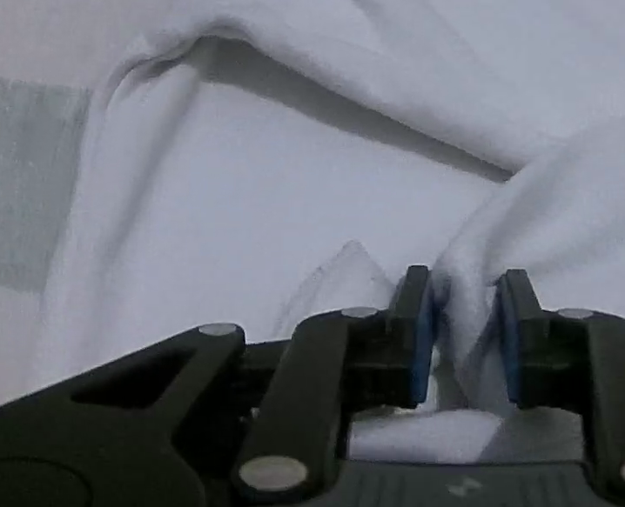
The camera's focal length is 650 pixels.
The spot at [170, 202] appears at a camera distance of 18cm.
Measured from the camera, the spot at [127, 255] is 17cm away.
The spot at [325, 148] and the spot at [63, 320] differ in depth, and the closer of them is the spot at [63, 320].
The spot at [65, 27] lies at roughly 21cm from the camera.
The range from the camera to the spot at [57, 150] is 19cm.
